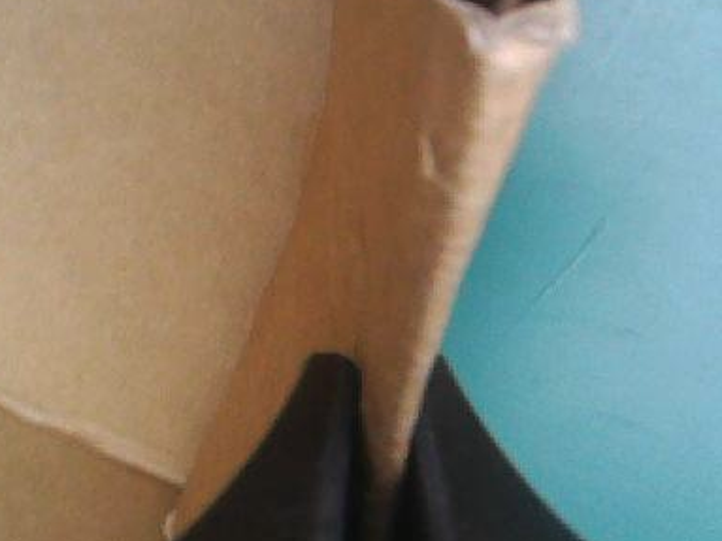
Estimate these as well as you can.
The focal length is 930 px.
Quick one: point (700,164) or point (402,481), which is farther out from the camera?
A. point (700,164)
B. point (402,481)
A. point (700,164)
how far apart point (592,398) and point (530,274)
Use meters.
0.034 m
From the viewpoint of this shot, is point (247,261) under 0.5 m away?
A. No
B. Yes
B. Yes
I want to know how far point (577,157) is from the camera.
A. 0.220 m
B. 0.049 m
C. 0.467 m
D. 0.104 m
A. 0.220 m
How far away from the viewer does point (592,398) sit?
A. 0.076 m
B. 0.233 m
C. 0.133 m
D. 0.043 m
B. 0.233 m
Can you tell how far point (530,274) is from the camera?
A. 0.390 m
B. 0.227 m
B. 0.227 m
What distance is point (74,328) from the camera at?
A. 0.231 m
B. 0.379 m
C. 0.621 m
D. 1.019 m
A. 0.231 m
